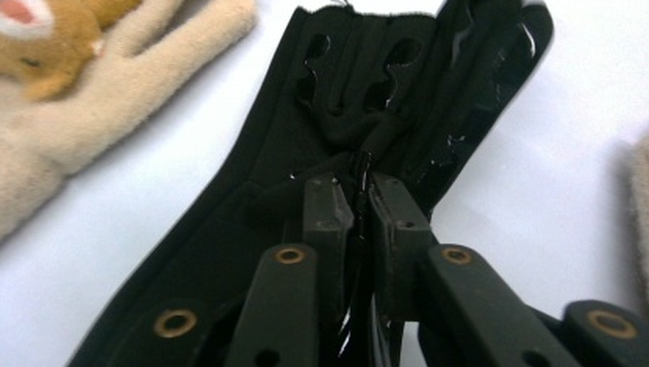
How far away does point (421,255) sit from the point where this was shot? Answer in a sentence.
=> Point (421,255) has a depth from the camera of 71 mm.
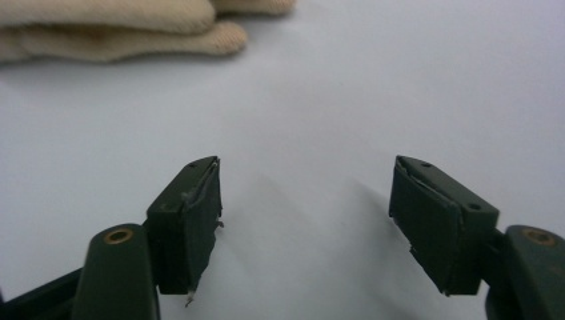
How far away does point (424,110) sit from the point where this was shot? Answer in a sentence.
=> Point (424,110) has a depth from the camera of 138 mm.
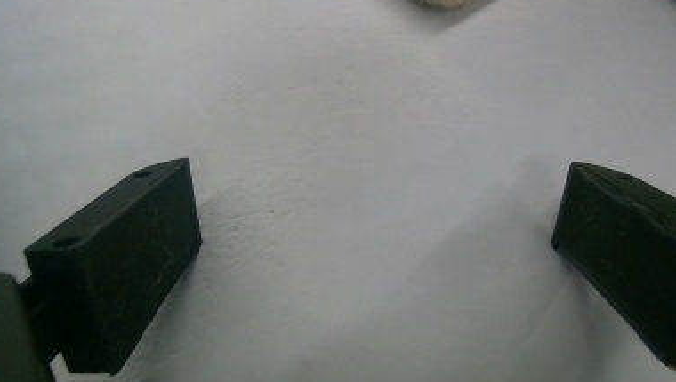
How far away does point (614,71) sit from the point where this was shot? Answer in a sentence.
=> Point (614,71) has a depth from the camera of 120 mm.
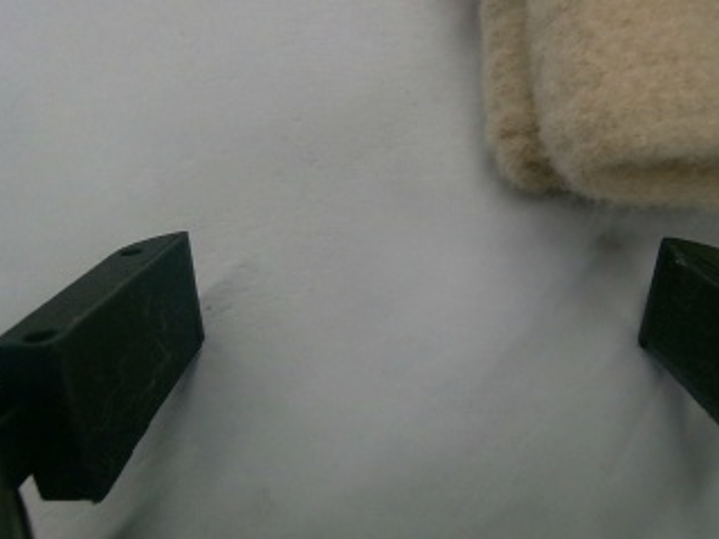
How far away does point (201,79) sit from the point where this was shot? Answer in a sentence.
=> Point (201,79) has a depth from the camera of 130 mm.
